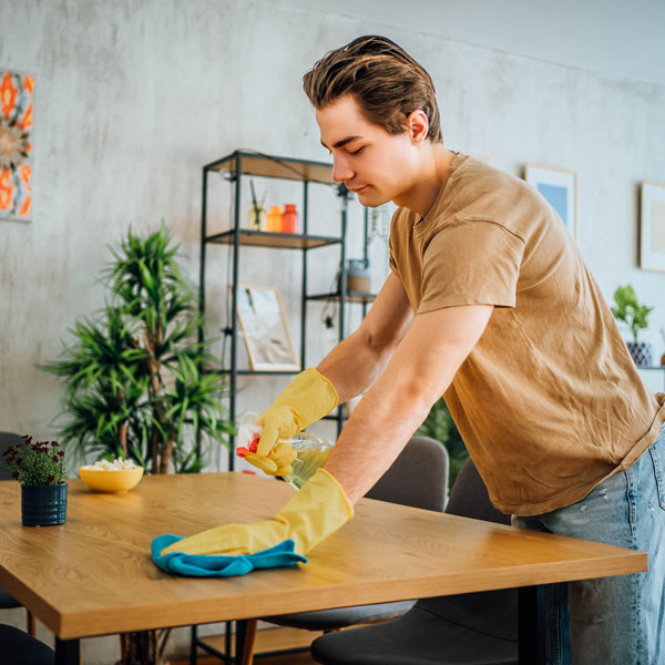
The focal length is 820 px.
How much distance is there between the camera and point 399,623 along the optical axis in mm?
1878

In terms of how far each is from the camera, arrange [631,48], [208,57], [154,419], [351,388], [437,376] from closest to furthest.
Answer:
[437,376]
[351,388]
[154,419]
[208,57]
[631,48]

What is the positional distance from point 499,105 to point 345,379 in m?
3.35

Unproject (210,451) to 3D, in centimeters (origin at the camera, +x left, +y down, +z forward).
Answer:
(54, 53, 366)

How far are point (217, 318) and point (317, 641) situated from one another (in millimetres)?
2107

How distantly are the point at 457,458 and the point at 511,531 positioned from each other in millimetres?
2646

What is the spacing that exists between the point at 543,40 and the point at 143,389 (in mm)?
2935

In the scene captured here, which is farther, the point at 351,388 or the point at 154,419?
the point at 154,419

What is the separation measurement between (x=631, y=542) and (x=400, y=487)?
3.81ft

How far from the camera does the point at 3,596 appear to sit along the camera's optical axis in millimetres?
2391

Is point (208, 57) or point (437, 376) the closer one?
point (437, 376)

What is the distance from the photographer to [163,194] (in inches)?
144

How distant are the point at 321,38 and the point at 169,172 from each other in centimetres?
109

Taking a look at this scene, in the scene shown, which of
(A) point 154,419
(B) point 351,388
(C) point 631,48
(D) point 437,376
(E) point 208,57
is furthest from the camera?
(C) point 631,48

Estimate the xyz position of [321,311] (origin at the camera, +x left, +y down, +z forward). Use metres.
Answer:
(0.05, -0.10, 4.04)

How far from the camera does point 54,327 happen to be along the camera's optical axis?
135 inches

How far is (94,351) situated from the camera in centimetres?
314

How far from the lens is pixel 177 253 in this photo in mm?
3662

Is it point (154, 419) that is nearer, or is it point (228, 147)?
point (154, 419)

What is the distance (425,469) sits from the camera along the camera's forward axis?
241cm

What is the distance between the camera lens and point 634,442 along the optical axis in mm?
1364

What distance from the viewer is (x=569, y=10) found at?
410 centimetres

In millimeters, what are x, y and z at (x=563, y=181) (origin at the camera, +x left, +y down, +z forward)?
(-1337, -876, 4773)
